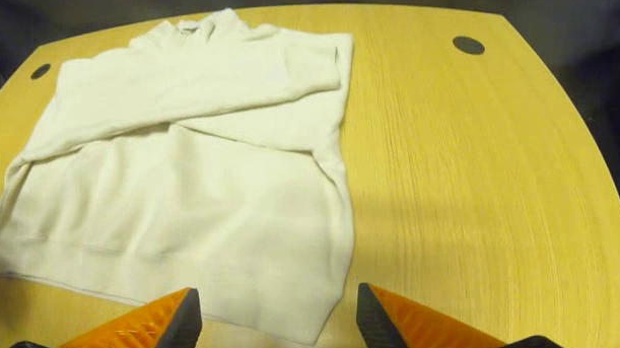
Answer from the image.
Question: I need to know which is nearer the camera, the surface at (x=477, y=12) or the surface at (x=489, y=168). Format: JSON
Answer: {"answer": "surface at (x=489, y=168)"}

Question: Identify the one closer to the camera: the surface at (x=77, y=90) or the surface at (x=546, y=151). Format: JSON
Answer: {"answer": "surface at (x=546, y=151)"}

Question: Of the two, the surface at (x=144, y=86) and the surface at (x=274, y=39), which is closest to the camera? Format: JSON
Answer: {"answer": "surface at (x=144, y=86)"}

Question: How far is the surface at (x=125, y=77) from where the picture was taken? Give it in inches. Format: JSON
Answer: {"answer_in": 16.5}

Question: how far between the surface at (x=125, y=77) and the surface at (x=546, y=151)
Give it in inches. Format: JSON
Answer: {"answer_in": 23.7}

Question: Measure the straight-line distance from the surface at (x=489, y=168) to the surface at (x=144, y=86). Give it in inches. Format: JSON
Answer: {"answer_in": 17.7}

